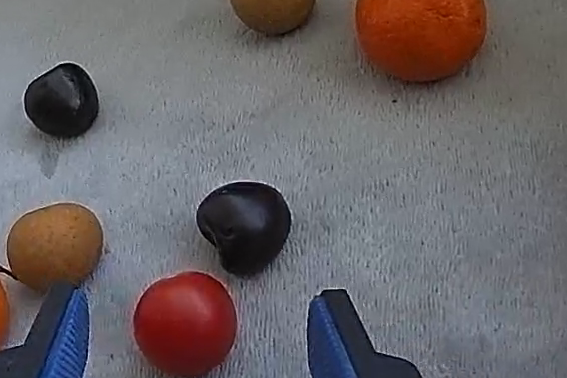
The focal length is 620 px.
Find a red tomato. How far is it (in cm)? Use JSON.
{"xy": [185, 320], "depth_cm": 13.7}
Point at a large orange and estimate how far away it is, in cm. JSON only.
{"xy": [417, 9], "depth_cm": 16.0}
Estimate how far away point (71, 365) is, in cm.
10.5
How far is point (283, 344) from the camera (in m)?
0.145
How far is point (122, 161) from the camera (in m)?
0.194
